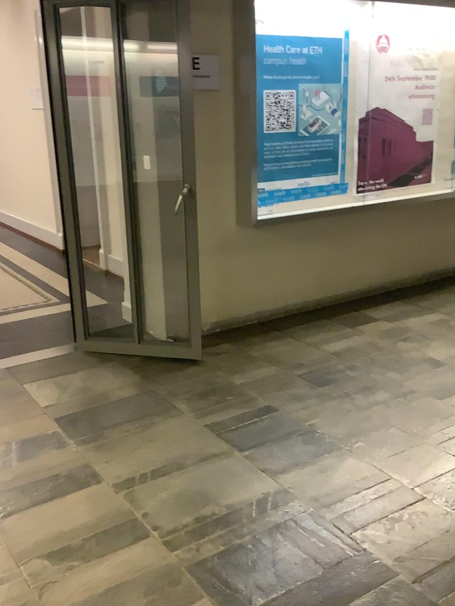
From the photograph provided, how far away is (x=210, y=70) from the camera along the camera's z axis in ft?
13.2

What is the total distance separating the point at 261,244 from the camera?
4.54 metres

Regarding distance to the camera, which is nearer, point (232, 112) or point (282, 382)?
point (282, 382)

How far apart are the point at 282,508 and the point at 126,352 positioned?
1.79 m

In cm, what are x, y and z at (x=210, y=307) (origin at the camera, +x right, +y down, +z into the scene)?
(-12, 3, 443)

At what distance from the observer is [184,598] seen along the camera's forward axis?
203cm

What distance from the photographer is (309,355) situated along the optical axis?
4010mm

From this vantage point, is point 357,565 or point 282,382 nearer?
point 357,565

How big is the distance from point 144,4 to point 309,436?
2422 mm

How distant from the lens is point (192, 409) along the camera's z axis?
332 centimetres

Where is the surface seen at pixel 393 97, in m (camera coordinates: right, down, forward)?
(1.25, -1.54, 4.80)

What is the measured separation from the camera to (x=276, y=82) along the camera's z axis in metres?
4.24

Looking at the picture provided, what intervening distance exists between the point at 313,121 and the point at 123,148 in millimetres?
1360

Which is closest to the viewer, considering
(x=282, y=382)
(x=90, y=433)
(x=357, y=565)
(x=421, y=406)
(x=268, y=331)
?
(x=357, y=565)

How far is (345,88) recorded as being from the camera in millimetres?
4590

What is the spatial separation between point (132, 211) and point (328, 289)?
1.66 metres

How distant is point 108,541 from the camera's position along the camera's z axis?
7.54 feet

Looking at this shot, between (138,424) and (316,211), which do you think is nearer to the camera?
(138,424)

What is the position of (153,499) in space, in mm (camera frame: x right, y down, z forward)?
(-293, 780, 2543)

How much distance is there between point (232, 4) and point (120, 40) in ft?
2.39

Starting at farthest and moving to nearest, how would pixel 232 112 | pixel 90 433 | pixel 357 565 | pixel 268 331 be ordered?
pixel 268 331 → pixel 232 112 → pixel 90 433 → pixel 357 565

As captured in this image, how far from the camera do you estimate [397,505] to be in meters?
2.49

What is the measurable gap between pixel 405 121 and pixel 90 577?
4028 mm
